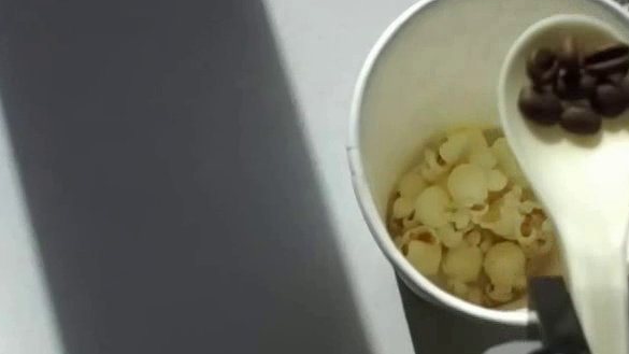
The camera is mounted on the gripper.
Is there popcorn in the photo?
Yes, there is popcorn inside a white cup.
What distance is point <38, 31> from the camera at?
Around 12.7 inches.
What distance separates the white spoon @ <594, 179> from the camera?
It's roughly 6.4 inches from the lens.
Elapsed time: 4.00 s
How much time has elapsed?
The elapsed time is 4.00 s.
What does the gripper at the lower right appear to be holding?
A white spoon
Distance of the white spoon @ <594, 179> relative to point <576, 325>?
Close to 1.5 inches.
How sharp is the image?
Slightly blurry
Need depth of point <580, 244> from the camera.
Roughly 6.2 inches.
